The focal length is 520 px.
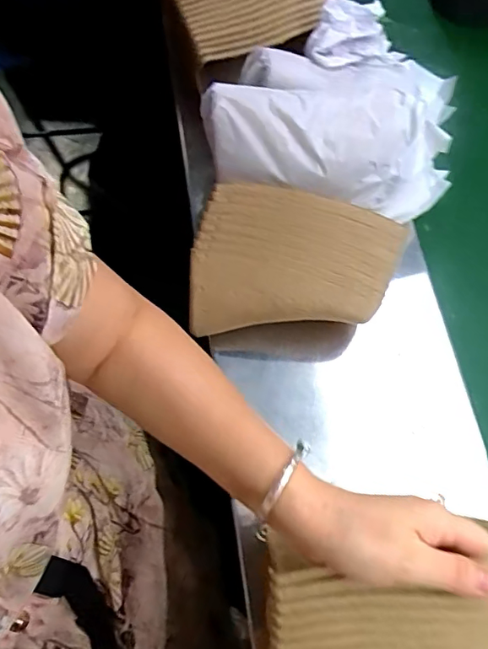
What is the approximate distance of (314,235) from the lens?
43.1cm

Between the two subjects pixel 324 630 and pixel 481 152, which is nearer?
pixel 324 630

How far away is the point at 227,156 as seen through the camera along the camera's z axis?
45.3 cm

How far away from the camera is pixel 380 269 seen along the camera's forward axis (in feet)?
1.44

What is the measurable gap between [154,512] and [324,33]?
1.710 feet

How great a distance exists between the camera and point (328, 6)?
1.598 feet

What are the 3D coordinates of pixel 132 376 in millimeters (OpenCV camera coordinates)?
(-80, 37, 372)

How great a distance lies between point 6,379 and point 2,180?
10.2cm

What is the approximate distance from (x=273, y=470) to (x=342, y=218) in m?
0.22

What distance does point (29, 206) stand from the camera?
252mm

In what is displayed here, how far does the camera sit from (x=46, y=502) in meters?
0.31

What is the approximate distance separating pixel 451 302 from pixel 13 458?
1.451 feet

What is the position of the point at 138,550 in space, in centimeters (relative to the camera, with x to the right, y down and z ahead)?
(-11.1, 23.6, 53.8)

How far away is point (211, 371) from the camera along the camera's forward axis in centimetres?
37.8

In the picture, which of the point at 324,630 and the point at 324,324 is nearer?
the point at 324,630

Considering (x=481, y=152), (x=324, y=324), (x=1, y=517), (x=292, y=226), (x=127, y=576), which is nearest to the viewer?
(x=1, y=517)

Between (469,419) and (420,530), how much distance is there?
225 millimetres

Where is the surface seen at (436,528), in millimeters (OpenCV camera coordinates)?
(114, 121, 306)

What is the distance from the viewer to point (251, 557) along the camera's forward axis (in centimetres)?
43.6

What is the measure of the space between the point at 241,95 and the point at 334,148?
9.1 centimetres

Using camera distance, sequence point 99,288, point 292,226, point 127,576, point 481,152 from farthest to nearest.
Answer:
point 481,152
point 127,576
point 292,226
point 99,288

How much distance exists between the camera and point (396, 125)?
44.3 centimetres
